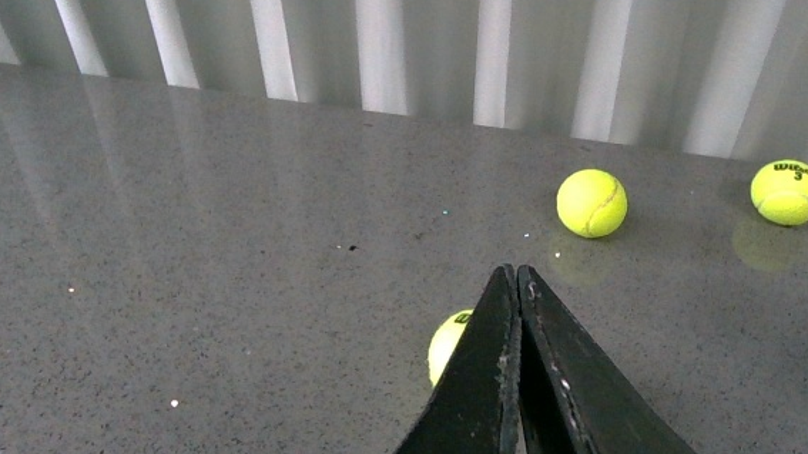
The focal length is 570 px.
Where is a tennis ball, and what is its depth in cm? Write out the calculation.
Pixel: (592, 204)
Opposite edges: (557, 203), (627, 203)
Apparent size = 627 - 557 = 70 px
Actual size ≈ 6.5 cm
Depth = focal length · actual size / apparent size = 570 · 6.5 / 70 = 52.9 cm
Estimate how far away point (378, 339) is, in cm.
43.7
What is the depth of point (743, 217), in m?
0.605
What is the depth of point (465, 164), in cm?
67.2
